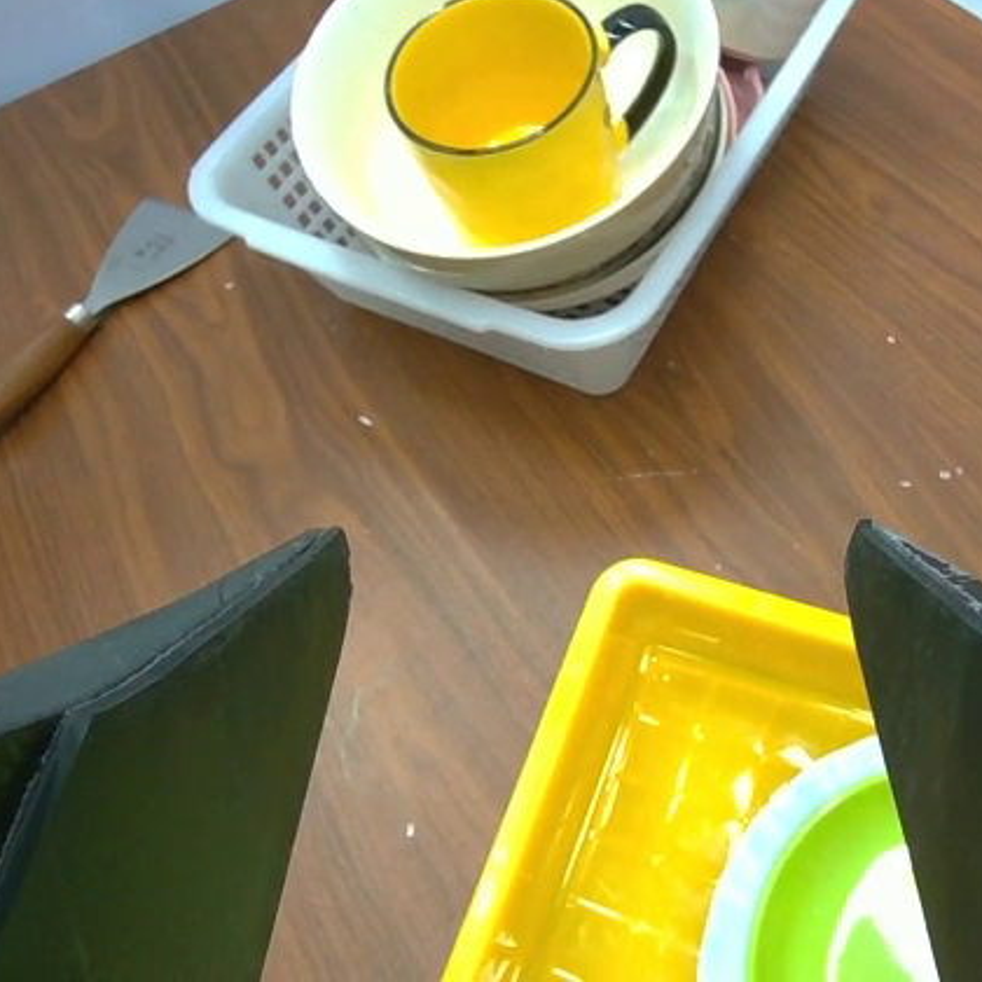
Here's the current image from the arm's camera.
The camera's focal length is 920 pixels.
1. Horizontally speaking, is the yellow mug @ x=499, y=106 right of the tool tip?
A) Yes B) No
B
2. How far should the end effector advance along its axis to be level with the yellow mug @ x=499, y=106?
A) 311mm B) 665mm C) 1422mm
A
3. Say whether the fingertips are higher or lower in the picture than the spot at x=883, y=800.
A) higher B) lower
A
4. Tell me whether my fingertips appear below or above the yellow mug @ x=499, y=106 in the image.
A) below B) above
A
